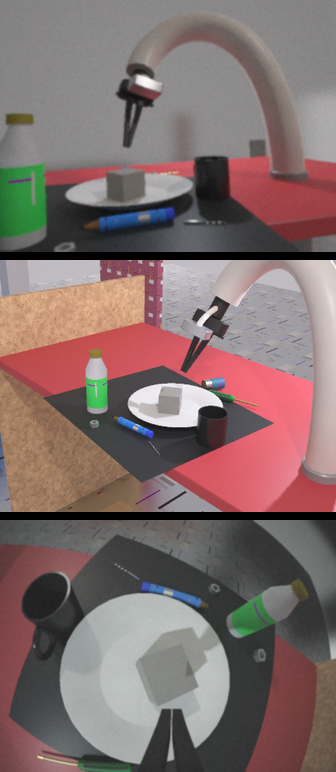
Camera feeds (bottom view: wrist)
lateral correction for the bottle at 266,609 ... right
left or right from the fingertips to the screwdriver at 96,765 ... left
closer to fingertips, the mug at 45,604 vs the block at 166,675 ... the block
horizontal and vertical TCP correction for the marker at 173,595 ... 2 millimetres right, 124 millimetres up
